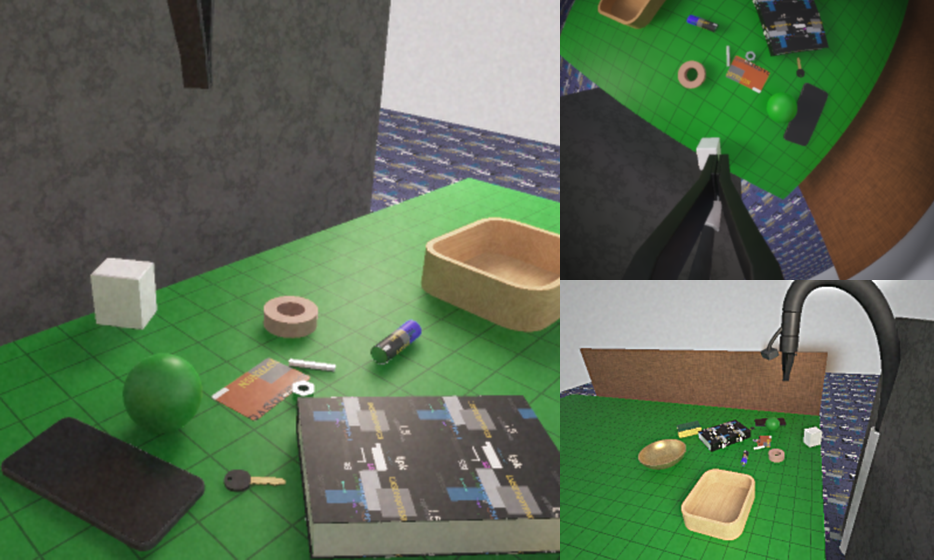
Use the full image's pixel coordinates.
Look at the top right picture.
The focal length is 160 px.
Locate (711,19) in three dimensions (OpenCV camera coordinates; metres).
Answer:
(-0.075, -0.269, 0.273)

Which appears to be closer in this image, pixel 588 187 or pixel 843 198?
pixel 588 187

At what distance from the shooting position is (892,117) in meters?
0.402

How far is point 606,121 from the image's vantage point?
51.7 cm

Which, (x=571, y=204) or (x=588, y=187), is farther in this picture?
(x=588, y=187)

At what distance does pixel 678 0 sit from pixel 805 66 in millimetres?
348

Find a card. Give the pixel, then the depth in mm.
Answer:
(747, 73), 328 mm

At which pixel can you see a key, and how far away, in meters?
(800,70), 0.327 meters

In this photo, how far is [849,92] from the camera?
13.95 inches

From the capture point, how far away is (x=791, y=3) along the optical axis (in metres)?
0.237

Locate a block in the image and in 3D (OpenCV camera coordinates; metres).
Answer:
(707, 148), at (-0.083, 0.018, 0.324)

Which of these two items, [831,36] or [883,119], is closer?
[831,36]

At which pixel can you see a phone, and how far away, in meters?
(805, 114), 0.364 meters

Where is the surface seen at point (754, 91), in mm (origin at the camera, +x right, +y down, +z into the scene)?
(17, -110, 345)

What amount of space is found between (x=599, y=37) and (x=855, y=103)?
2.531ft

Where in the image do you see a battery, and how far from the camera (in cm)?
[702,23], 25.9 cm

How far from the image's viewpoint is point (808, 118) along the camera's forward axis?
368 mm

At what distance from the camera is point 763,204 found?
62.21 inches

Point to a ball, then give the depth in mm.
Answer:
[781, 108], 297 mm

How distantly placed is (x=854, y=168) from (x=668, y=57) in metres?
0.675

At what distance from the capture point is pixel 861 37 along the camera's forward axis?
0.293 m

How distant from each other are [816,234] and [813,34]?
2.550 metres

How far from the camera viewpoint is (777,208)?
161.9 cm
